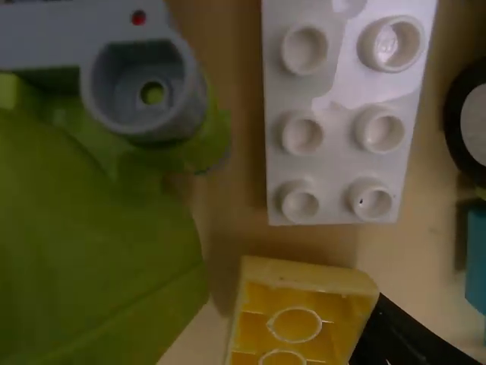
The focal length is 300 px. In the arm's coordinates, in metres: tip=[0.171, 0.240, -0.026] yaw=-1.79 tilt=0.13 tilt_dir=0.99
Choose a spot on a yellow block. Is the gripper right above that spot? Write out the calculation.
Yellow block: at (302, 313)
Spot straight below the gripper: (251, 293)
Gap right in the image ~ 0.015 m
Gap up in the image ~ 0.008 m (as if seen from straight overhead; perspective puts the point's pixel below the landing spot)
Image right, in the arm's axes = (cos(yaw), sin(yaw)) = (cos(-1.79), sin(-1.79)) = (-0.217, -0.976)
Image up, in the arm's axes = (-sin(yaw), cos(yaw)) = (0.976, -0.217)
Move = gap right * image right + gap up * image up = 0.015 * (-0.217, -0.976) + 0.008 * (0.976, -0.217) = (0.005, -0.016) m
Target = tip + move = (0.171, 0.240) + (0.005, -0.016) = (0.176, 0.224) m
Length of the move = sqrt(0.005**2 + (-0.016)**2) = 0.017 m
Lined up (within 0.02 m)? 0.017 < 0.02, so yes
